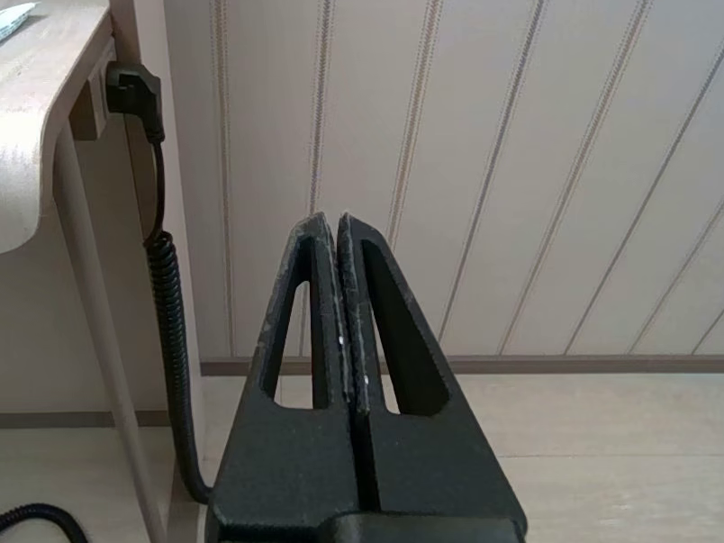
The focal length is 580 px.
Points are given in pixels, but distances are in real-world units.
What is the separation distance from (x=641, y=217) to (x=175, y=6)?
676mm

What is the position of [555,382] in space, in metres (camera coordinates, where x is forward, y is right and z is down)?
(1.081, 0.335, 0.195)

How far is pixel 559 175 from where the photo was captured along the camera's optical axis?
2.593ft

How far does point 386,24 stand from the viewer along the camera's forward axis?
0.619m

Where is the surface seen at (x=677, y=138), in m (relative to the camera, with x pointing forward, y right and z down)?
(0.769, 0.389, -0.167)

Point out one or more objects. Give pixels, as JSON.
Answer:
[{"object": "coiled cable", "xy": [164, 287]}]

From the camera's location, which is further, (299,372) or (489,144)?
(299,372)

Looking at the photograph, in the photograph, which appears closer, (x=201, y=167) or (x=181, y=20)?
(x=181, y=20)

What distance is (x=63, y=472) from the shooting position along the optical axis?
0.847 m

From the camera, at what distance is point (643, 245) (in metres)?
0.896

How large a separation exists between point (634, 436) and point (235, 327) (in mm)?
679

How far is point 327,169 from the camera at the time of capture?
74.1 centimetres

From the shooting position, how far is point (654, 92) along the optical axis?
28.24 inches

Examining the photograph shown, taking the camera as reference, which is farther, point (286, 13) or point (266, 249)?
point (266, 249)

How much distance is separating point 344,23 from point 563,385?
753 millimetres

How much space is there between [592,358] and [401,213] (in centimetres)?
49.7

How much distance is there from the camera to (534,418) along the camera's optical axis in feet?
3.359

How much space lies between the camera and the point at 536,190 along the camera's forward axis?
2.636 feet
